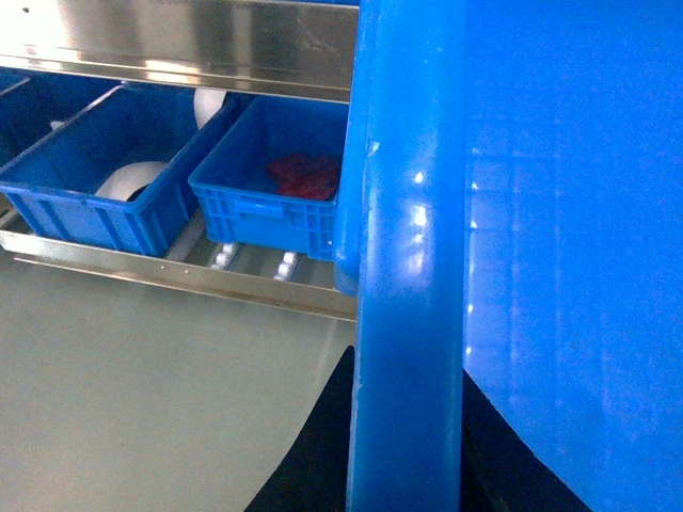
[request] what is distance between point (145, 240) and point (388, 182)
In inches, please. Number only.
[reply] 37.0
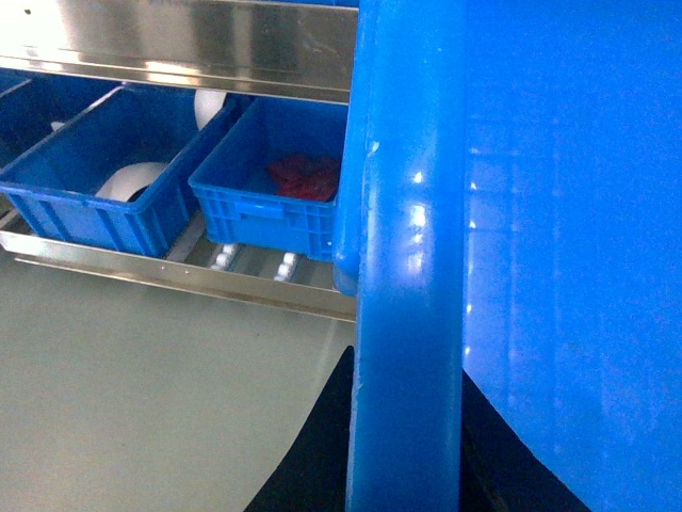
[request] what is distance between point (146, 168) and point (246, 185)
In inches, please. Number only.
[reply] 9.3
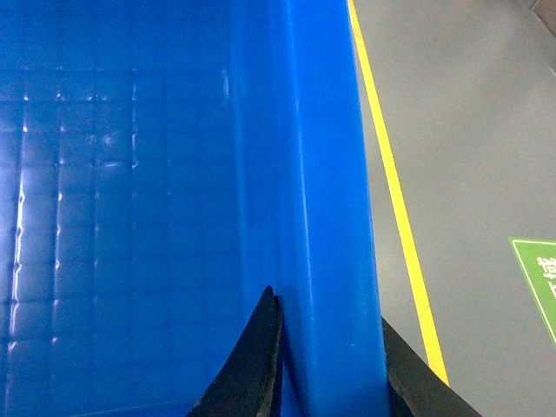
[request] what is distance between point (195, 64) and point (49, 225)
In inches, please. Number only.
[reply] 5.5
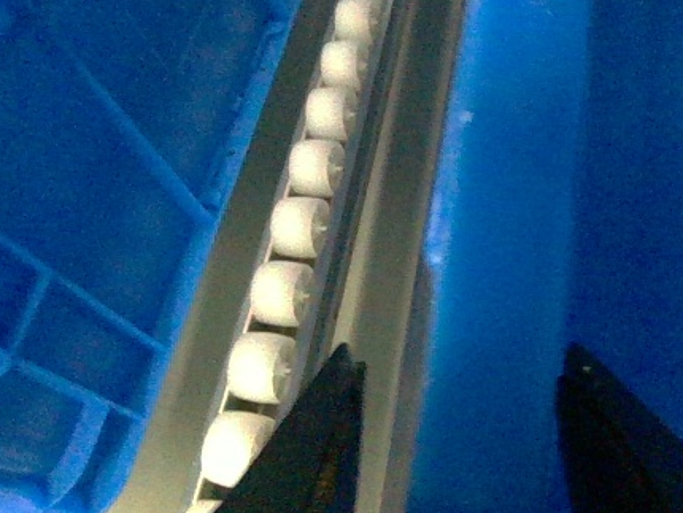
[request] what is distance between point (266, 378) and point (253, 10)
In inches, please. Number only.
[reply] 8.1
